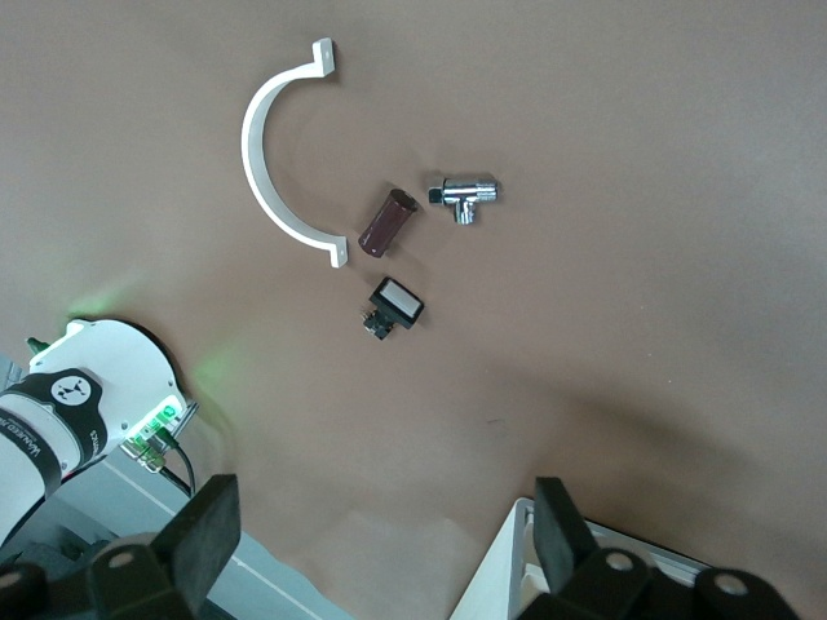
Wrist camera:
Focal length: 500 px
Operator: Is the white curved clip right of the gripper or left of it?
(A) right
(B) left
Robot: B
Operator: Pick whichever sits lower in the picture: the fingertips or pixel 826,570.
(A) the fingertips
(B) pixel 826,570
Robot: B
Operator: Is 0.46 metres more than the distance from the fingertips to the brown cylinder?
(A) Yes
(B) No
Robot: A
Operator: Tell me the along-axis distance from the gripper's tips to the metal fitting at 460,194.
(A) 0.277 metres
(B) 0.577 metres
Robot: A
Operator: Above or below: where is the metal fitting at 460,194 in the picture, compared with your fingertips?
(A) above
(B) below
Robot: A
